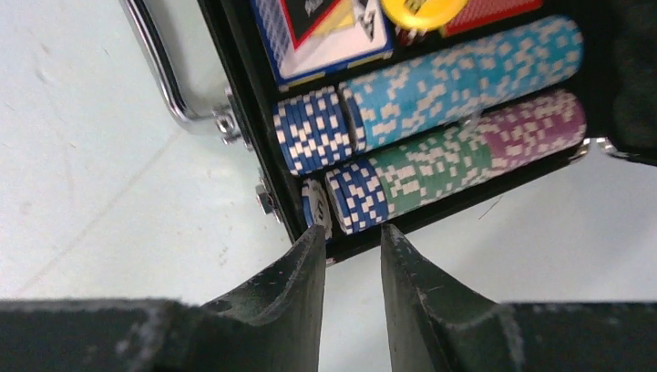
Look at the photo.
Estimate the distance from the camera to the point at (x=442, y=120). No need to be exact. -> ~21 cm
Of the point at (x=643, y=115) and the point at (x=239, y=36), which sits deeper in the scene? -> the point at (x=643, y=115)
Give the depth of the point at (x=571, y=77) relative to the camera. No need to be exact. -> ~23 cm
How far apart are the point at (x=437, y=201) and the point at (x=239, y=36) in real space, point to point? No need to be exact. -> ~14 cm
